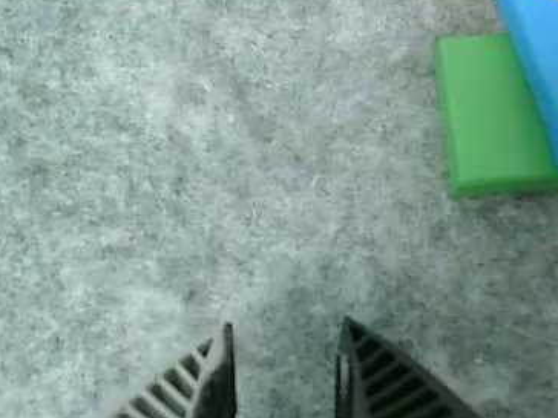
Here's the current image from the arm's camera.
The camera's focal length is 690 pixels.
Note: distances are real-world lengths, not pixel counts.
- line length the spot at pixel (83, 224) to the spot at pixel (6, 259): 1.8 centimeters
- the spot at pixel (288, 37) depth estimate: 16.5 centimeters
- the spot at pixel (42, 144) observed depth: 16.4 centimeters
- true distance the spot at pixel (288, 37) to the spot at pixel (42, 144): 6.2 centimeters
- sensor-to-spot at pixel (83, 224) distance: 15.7 centimeters
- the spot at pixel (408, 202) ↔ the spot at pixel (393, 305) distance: 2.3 centimeters
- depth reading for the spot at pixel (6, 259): 15.7 centimeters
